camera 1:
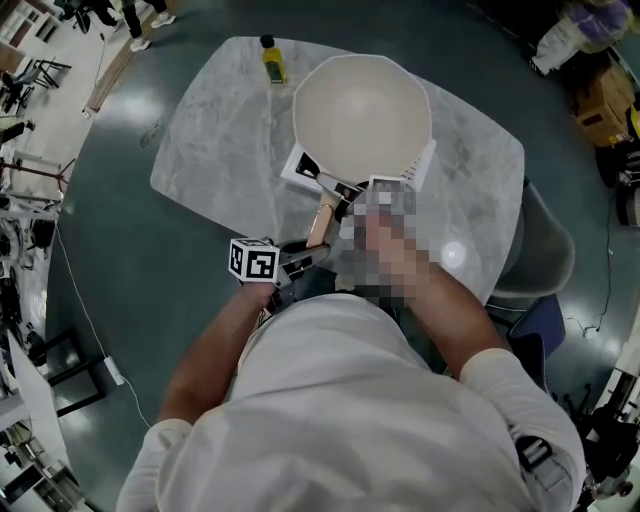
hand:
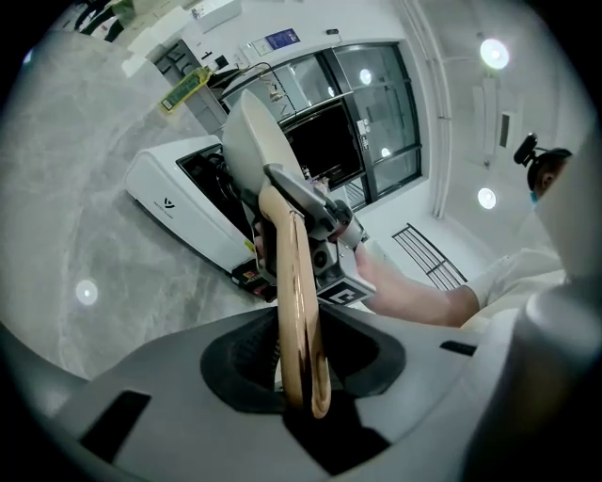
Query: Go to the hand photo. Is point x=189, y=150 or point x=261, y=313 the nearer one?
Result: point x=261, y=313
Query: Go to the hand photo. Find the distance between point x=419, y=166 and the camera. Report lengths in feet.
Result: 10.0
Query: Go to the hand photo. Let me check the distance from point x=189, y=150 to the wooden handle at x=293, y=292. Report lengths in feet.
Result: 0.8
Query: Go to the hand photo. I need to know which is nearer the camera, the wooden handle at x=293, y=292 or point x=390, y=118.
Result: wooden handle at x=293, y=292
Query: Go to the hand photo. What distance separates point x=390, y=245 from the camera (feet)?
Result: 11.8
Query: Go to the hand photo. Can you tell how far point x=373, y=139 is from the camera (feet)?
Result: 8.6
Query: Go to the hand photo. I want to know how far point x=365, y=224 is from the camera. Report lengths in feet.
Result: 11.2
